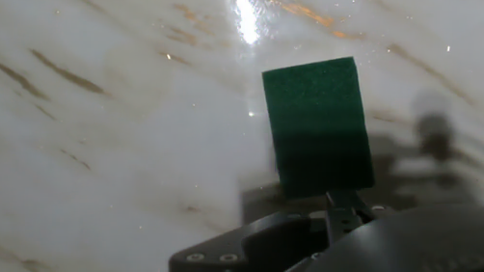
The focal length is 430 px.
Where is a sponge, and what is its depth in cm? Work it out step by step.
Pixel: (312, 92)
Edges: (273, 136), (363, 121)
Size in pixels = √((363 - 273)² + (136 - 121)²) = 91 px
True size ≈ 6.8 cm
Distance from the camera = focal length · true size / size in pixels = 430 · 6.8 / 91 = 32.1 cm
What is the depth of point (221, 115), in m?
0.355
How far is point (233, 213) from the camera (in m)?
0.359
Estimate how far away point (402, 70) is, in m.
0.352
